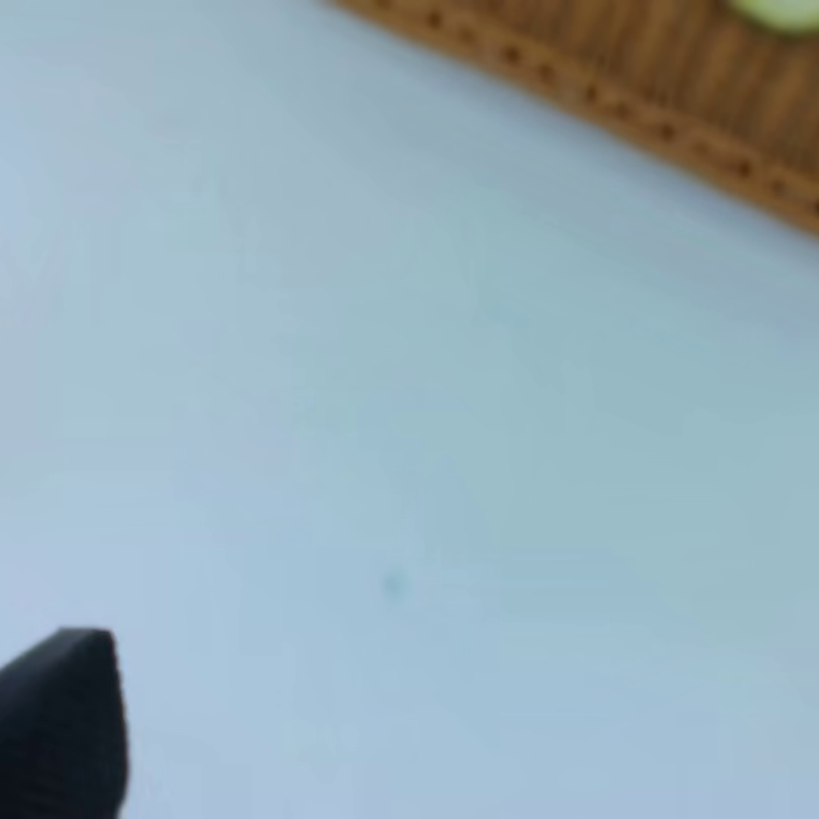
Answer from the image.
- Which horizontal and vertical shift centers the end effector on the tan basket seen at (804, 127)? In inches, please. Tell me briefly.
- About 3.9 inches right and 1.2 inches up.
